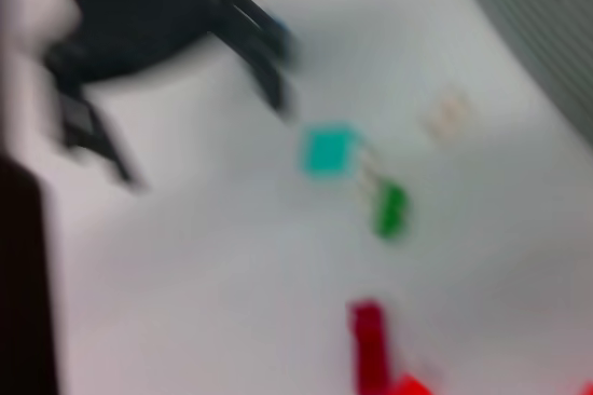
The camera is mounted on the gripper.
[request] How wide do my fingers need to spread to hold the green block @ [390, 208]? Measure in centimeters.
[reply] About 1.6 cm across.
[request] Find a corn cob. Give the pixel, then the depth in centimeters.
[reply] I can't see the corn cob here.
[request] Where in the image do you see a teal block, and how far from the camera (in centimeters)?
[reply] [326, 150], 39.9 cm
